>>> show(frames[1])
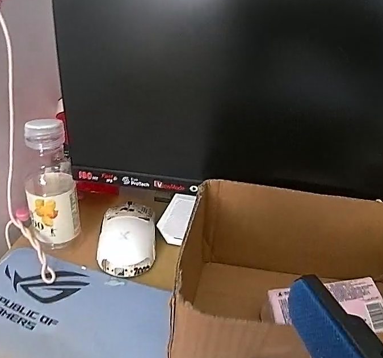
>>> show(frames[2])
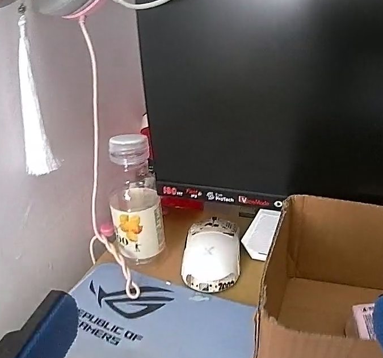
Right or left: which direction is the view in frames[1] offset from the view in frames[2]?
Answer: Right.
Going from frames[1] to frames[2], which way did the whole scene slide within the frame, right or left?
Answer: Right.
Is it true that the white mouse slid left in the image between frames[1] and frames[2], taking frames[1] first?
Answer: No.
